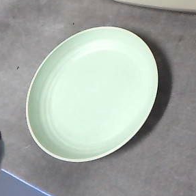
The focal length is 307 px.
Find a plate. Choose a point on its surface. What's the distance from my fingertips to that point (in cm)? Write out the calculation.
Where the fingertips would meet: at (112, 139), depth ≈ 13.4 cm
Plate: at (92, 93), depth ≈ 43.0 cm
Ahead = object depth − fingertip depth = 43.0 − 13.4 = 29.6 cm
Right of the fingertips ≈ -2.8 cm
Down from the fingertips ≈ -0.7 cm
Distance = √(ahead² + right² + down²) = √(29.6² + (-2.8)² + (-0.7)²) = 29.7 cm
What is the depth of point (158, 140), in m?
0.370
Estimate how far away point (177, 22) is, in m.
0.433
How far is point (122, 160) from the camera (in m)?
0.377
